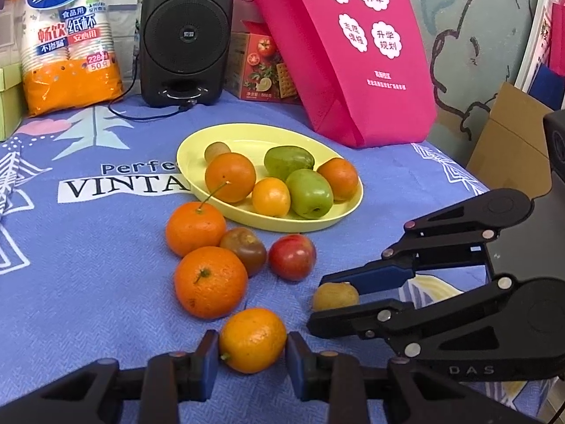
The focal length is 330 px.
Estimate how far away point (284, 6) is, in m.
0.368
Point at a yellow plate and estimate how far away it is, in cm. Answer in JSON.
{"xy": [251, 140], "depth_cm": 37.1}
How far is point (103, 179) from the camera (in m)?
0.268
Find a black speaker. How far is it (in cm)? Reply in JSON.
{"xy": [187, 5], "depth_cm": 33.3}
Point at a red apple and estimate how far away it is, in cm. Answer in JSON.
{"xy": [292, 254], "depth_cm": 20.8}
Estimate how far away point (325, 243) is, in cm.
25.8
